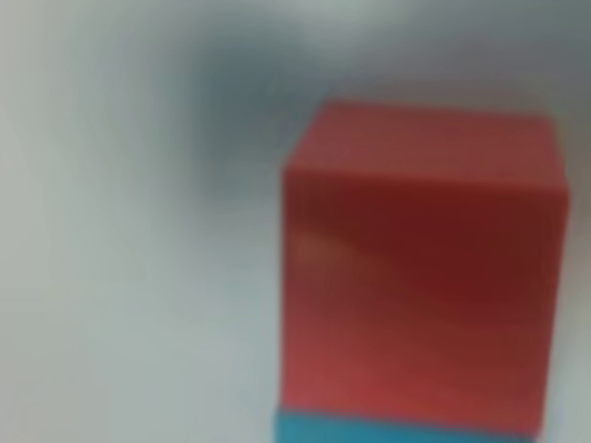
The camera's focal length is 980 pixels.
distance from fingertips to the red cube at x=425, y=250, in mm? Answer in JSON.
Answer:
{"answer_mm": 33}
